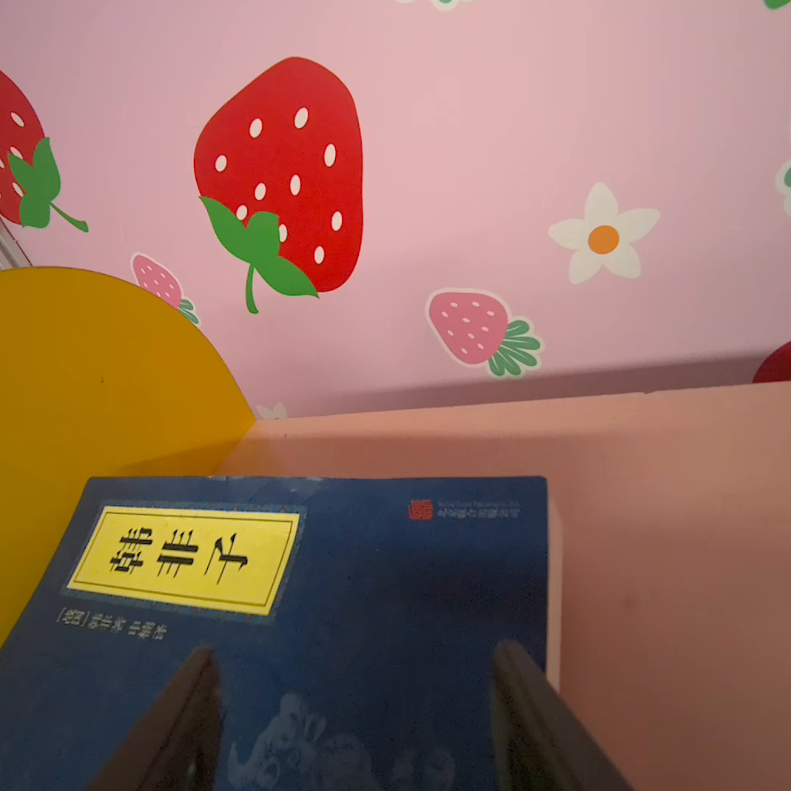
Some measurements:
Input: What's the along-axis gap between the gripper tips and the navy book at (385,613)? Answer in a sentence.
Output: The remaining forward travel before the fingers are even with the navy book at (385,613) is 2.9 cm.
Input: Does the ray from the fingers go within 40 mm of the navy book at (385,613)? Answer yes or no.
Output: Yes
